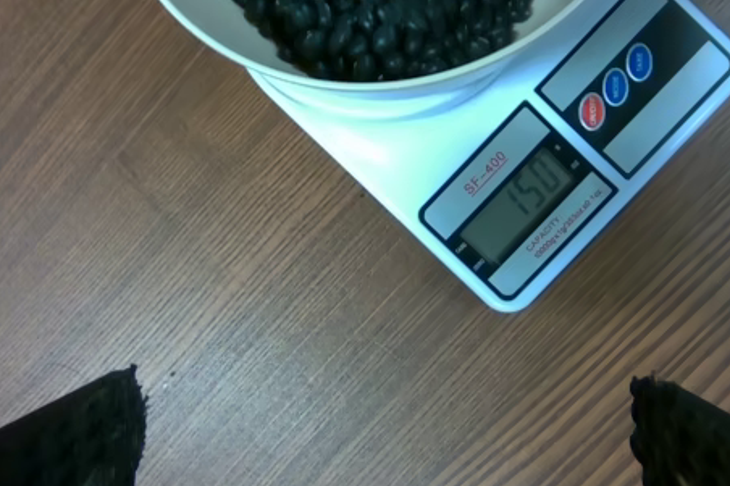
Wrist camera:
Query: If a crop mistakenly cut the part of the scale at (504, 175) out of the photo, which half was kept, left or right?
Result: left
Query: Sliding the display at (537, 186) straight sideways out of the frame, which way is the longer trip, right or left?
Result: left
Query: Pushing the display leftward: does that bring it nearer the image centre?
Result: yes
